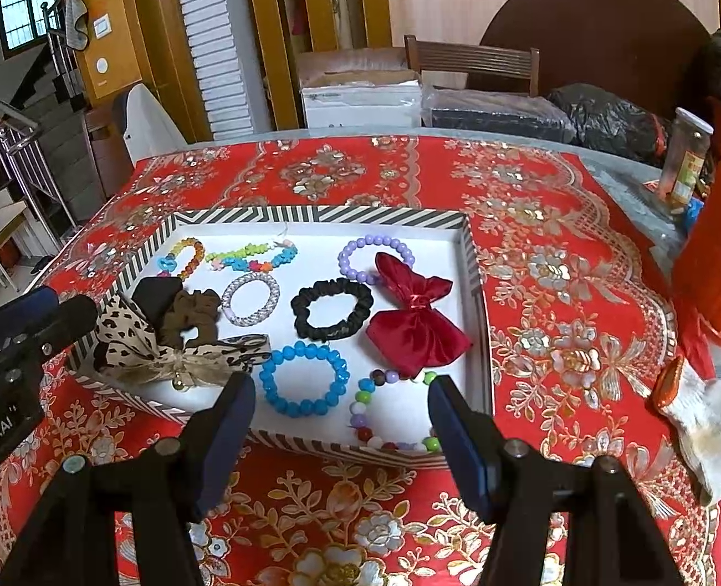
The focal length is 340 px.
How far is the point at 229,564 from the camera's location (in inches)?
5.64

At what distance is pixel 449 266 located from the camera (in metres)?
0.310

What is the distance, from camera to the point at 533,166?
1.522ft

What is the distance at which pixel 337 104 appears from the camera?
0.645 meters

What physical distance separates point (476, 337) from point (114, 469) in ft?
0.737

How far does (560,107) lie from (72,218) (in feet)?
8.865

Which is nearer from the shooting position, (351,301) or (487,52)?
(351,301)

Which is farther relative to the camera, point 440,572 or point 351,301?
point 351,301

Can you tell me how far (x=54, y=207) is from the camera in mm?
1570

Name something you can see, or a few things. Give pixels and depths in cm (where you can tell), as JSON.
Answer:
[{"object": "striped tray", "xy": [473, 268], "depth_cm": 26.5}, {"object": "red-clothed desk", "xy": [548, 256], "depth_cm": 31.5}, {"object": "black scrunchie", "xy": [333, 310], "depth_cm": 28.0}, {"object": "blue bead bracelet", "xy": [305, 380]}]

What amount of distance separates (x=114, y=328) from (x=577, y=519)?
11.26 inches

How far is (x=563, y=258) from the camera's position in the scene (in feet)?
1.020

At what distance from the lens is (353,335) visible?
10.29 inches

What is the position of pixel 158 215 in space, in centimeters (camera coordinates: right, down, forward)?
(-30.0, -11.6, 43.4)

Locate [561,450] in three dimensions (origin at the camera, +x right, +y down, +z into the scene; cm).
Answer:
(13.7, 10.5, 18.3)

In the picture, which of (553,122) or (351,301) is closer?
(351,301)

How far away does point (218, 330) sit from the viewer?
0.889 ft

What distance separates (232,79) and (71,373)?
113.4 centimetres
